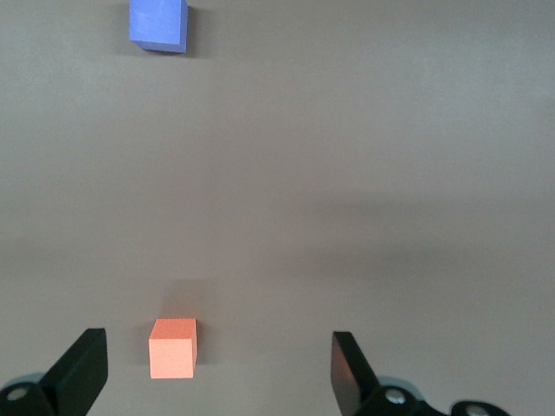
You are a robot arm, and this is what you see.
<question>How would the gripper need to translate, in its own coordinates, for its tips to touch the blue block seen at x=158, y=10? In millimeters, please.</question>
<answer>Left by 91 millimeters, then up by 247 millimeters, then forward by 314 millimeters.</answer>
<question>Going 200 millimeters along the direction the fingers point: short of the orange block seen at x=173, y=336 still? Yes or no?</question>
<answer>Yes.</answer>
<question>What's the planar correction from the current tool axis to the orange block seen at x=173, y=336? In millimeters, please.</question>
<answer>Left by 92 millimeters, then down by 180 millimeters.</answer>
